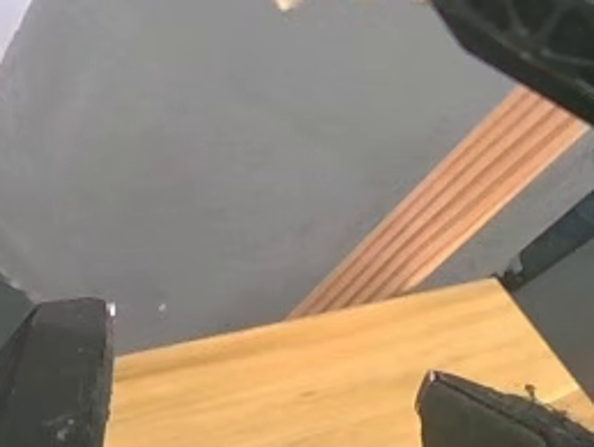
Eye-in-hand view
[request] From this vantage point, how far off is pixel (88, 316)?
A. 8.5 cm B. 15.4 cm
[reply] A
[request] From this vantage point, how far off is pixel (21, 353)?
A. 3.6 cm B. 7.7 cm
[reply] B
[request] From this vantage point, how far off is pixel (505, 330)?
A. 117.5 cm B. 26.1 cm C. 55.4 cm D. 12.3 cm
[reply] C
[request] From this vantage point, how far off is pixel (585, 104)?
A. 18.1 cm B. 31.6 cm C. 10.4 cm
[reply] A
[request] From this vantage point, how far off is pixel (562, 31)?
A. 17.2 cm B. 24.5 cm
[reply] A
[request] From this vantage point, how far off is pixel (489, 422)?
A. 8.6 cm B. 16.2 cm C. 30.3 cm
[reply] A
